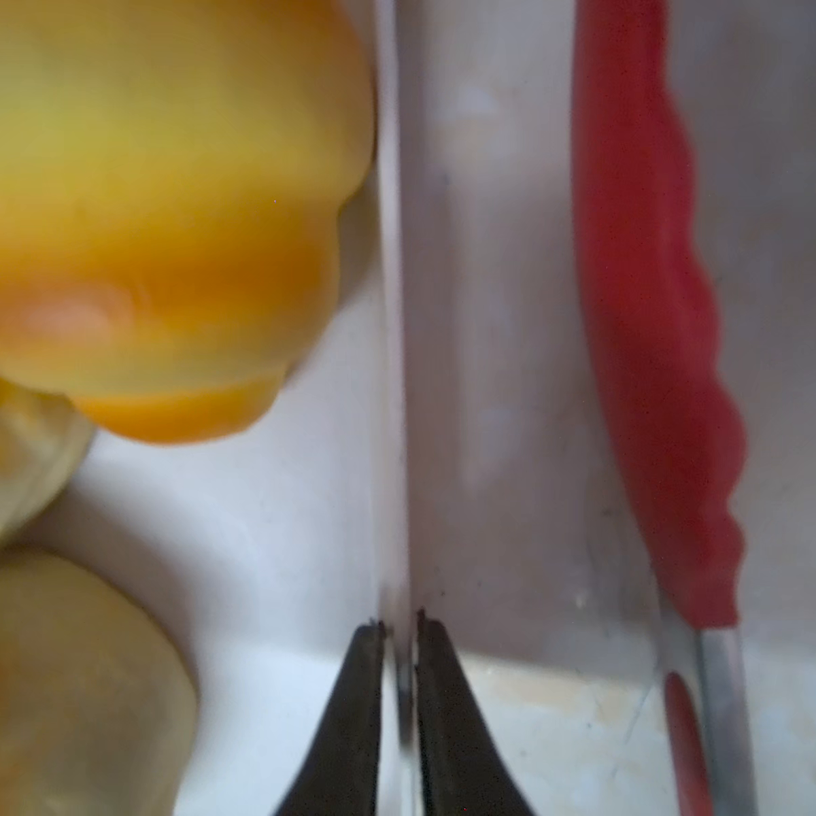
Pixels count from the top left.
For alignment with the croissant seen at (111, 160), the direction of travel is left.
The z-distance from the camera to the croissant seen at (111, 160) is 5.2 cm.
